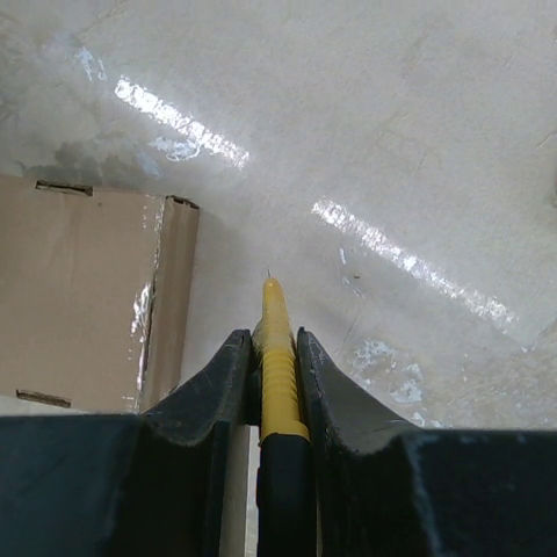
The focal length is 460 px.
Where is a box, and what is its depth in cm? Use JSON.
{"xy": [79, 269], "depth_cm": 22.0}
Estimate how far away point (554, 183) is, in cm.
24.8
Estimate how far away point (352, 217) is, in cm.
26.3
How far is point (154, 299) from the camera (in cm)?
21.7
